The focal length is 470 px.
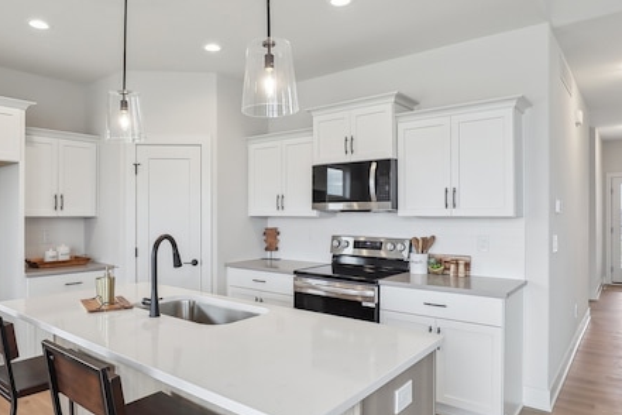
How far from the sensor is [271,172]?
4507 millimetres

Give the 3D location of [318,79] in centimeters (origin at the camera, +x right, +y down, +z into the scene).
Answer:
(5, -122, 462)

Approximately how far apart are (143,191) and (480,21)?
10.0 feet

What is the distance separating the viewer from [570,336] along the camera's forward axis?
4.50 m

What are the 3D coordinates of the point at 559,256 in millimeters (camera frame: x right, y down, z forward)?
(1927, 387, 3859)

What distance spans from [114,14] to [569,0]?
3016 millimetres

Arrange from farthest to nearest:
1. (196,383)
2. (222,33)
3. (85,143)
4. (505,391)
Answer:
(85,143) > (222,33) > (505,391) > (196,383)

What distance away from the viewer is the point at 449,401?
3103 millimetres

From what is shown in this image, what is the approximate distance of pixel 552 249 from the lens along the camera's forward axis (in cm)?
351

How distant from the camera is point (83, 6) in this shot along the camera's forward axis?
9.83 feet

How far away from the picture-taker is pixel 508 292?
2.97 m

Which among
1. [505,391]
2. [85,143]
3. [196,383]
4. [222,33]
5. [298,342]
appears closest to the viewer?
[196,383]

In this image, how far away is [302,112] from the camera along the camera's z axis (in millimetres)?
4694

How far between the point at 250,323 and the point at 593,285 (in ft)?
23.8

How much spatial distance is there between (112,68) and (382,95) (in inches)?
97.1

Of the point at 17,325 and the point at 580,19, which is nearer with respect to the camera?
the point at 580,19

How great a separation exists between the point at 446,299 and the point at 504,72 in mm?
1732

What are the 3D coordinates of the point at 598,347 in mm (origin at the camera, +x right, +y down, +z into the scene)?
(2843, 1403, 4901)

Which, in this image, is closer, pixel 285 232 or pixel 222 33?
pixel 222 33

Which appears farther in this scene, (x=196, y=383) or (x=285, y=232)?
(x=285, y=232)

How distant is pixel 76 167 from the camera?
4312mm

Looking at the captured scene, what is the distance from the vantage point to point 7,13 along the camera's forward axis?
9.98 ft

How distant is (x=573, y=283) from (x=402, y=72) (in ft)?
8.59
